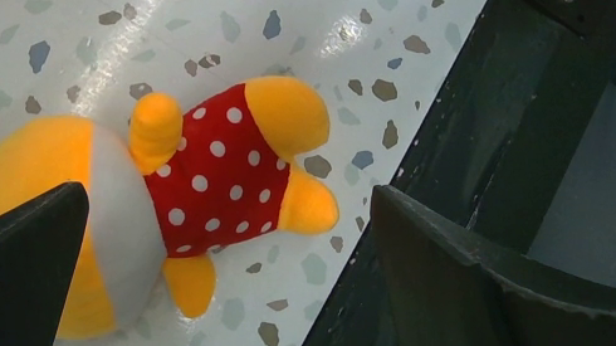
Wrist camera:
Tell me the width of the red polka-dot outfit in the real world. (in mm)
64
